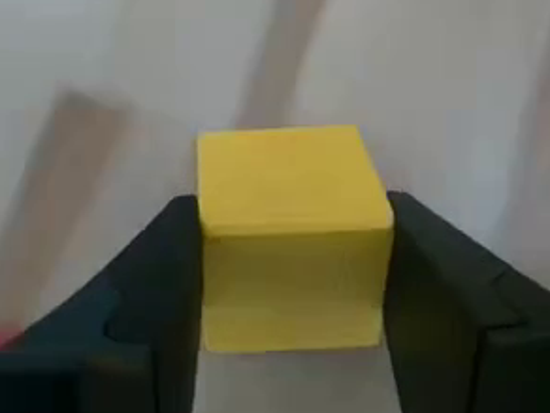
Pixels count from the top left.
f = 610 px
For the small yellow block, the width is 2.9 cm.
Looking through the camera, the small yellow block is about 8.8 cm away.
